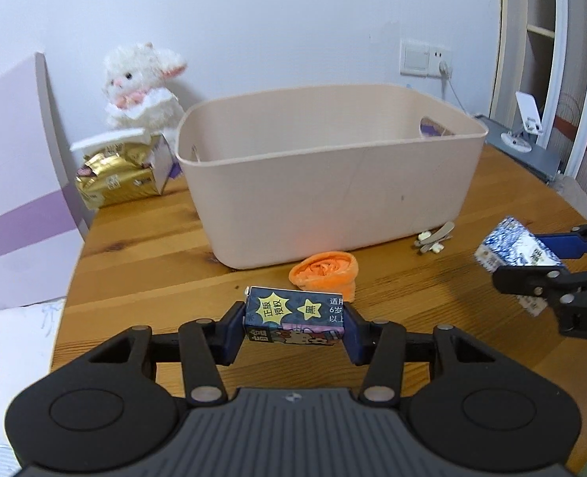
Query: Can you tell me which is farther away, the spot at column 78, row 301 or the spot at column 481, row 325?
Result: The spot at column 78, row 301.
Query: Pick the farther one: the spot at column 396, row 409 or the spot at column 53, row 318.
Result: The spot at column 53, row 318.
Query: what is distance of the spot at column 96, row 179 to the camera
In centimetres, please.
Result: 35.5 cm.
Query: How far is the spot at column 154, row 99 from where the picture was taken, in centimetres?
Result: 39.2 cm.
